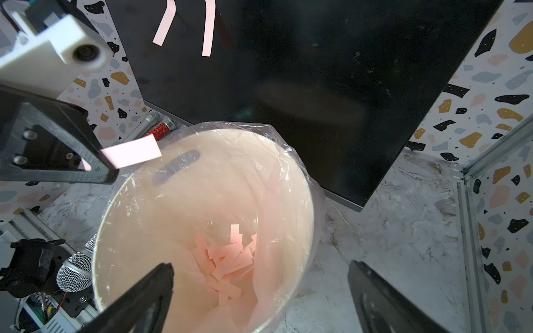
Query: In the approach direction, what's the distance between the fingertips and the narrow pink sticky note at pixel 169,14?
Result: 31.6 cm
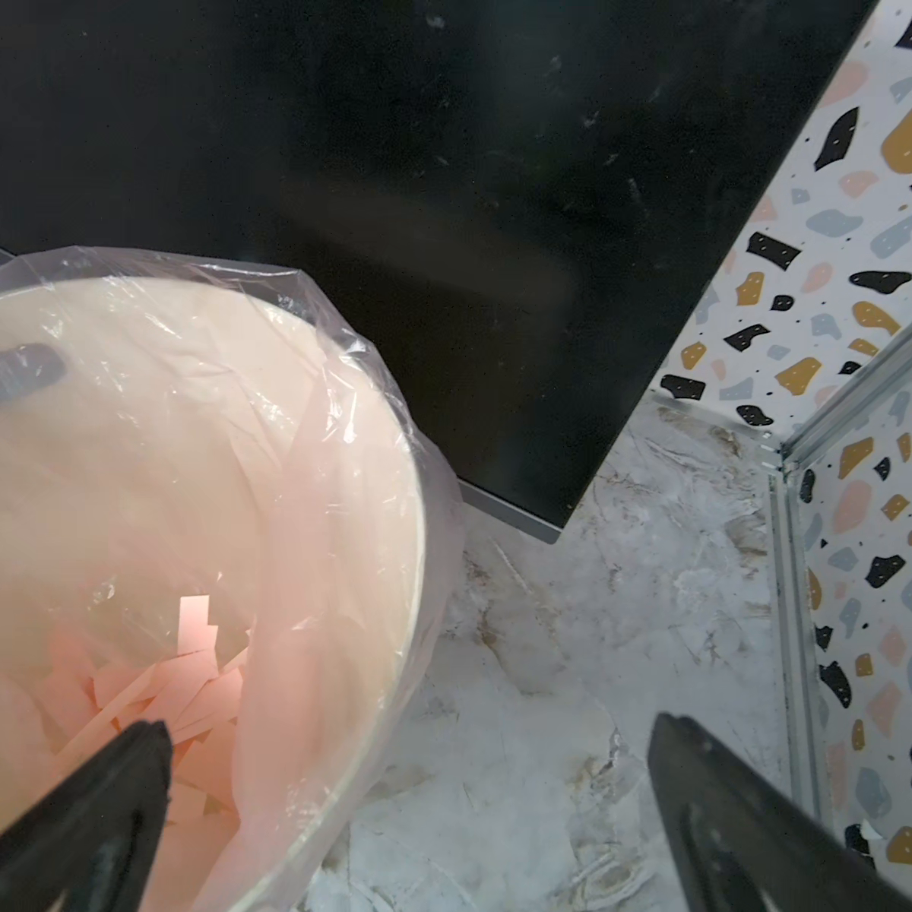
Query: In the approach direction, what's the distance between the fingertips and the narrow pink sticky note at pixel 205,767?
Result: 14.5 cm
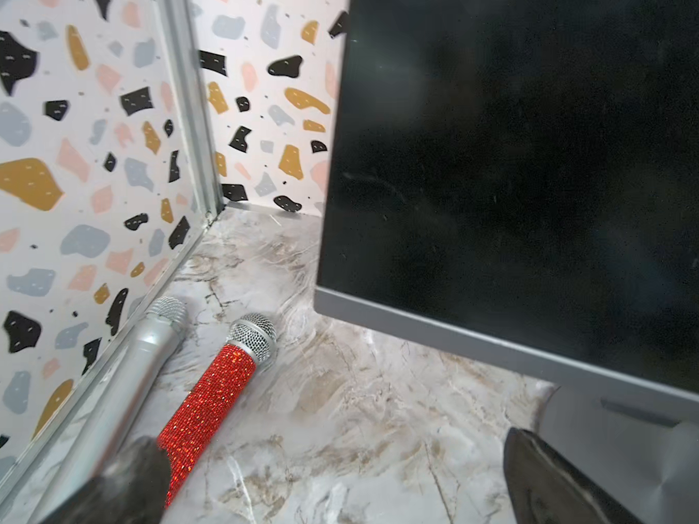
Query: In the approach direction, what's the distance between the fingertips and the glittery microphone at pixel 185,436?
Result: 12.6 cm
